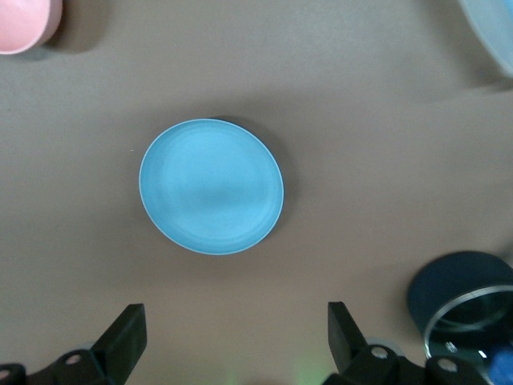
- How far does the camera sit from the pastel pink plate at (29, 22)?
- ~37.5 centimetres.
- Tell me how wide the light blue plate at (211, 184) is.
- ~20.0 centimetres.
